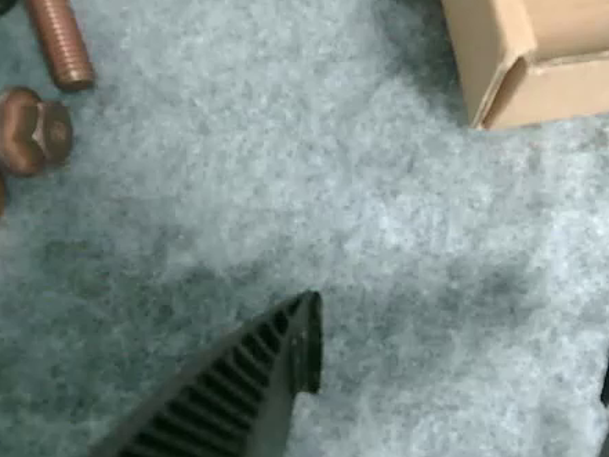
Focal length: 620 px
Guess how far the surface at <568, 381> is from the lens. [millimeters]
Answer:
Its depth is about 144 millimeters.
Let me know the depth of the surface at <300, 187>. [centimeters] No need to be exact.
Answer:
Roughly 15 centimeters.
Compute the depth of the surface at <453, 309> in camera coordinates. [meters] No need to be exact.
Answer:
Roughly 0.15 meters from the viewpoint.
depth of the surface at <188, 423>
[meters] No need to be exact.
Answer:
0.09 meters, roughly.
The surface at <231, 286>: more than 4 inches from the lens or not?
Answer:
Yes
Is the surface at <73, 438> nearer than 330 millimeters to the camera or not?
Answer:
Yes
